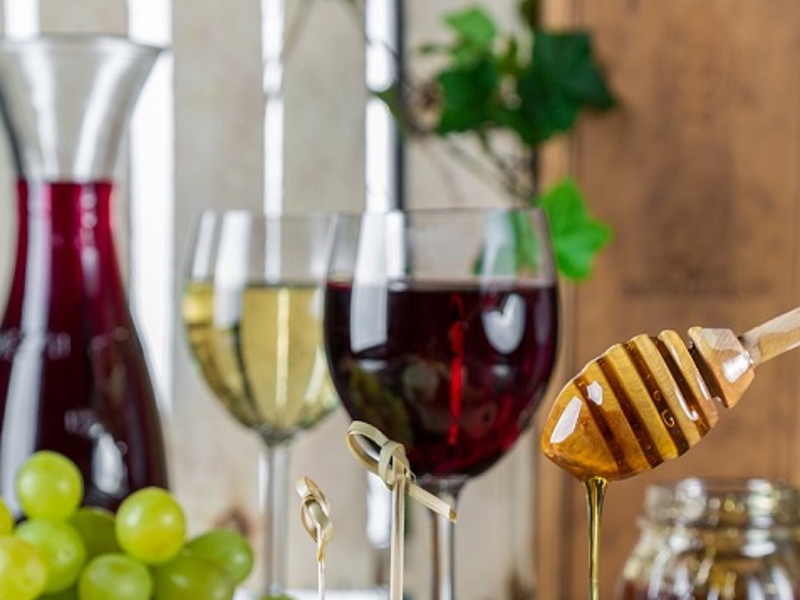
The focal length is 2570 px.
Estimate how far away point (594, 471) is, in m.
0.732
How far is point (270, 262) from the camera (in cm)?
102.6
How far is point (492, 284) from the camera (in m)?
0.884
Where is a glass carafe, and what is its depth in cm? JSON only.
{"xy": [66, 274], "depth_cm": 104.1}
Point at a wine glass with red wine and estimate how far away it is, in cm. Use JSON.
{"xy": [441, 346], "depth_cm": 88.0}
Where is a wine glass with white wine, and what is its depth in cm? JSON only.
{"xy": [262, 341], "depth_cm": 102.1}
